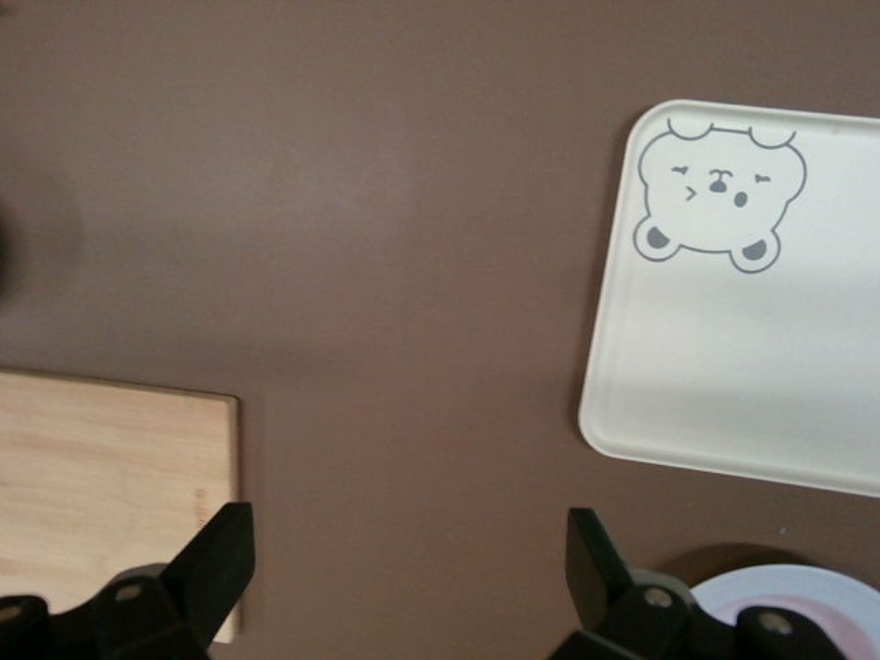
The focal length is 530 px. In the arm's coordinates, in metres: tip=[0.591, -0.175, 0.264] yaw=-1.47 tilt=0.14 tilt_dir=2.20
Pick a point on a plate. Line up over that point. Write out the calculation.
Plate: at (842, 604)
Where the gripper would land: (471, 360)
Error right in the image ≈ 0.286 m
Error up in the image ≈ -0.189 m
Image right, in the arm's axes = (cos(yaw), sin(yaw)) = (cos(-1.47), sin(-1.47)) = (0.101, -0.995)
Image up, in the arm's axes = (-sin(yaw), cos(yaw)) = (0.995, 0.101)
Move = error right * image right + error up * image up = 0.286 * (0.101, -0.995) + (-0.189) * (0.995, 0.101) = (-0.159, -0.304) m
Target = tip + move = (0.591, -0.175) + (-0.159, -0.304) = (0.432, -0.479) m
Distance to move = sqrt((-0.159)^2 + (-0.304)^2) = 0.343 m
Lined up before the move (within 0.02 m)? 0.343 >= 0.02, so no
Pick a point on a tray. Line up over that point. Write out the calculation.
Tray: at (734, 363)
Where the gripper would land: (471, 360)
Error right in the image ≈ 0.202 m
Error up in the image ≈ -0.002 m
Image right, in the arm's axes = (cos(yaw), sin(yaw)) = (cos(-1.47), sin(-1.47)) = (0.101, -0.995)
Image up, in the arm's axes = (-sin(yaw), cos(yaw)) = (0.995, 0.101)
Move = error right * image right + error up * image up = 0.202 * (0.101, -0.995) + (-0.002) * (0.995, 0.101) = (0.018, -0.201) m
Target = tip + move = (0.591, -0.175) + (0.018, -0.201) = (0.609, -0.376) m
Distance to move = sqrt(0.018^2 + (-0.201)^2) = 0.202 m
Lined up before the move (within 0.02 m)? 0.202 >= 0.02, so no
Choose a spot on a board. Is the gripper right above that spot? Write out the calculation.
Board: at (117, 470)
Where the gripper would land: (471, 360)
Error right in the image ≈ -0.319 m
Error up in the image ≈ -0.101 m
Image right, in the arm's axes = (cos(yaw), sin(yaw)) = (cos(-1.47), sin(-1.47)) = (0.101, -0.995)
Image up, in the arm's axes = (-sin(yaw), cos(yaw)) = (0.995, 0.101)
Move = error right * image right + error up * image up = -0.319 * (0.101, -0.995) + (-0.101) * (0.995, 0.101) = (-0.133, 0.307) m
Target = tip + move = (0.591, -0.175) + (-0.133, 0.307) = (0.458, 0.132) m
Distance to move = sqrt((-0.133)^2 + 0.307^2) = 0.335 m
Lined up (within 0.02 m)? 0.335 >= 0.02, so no
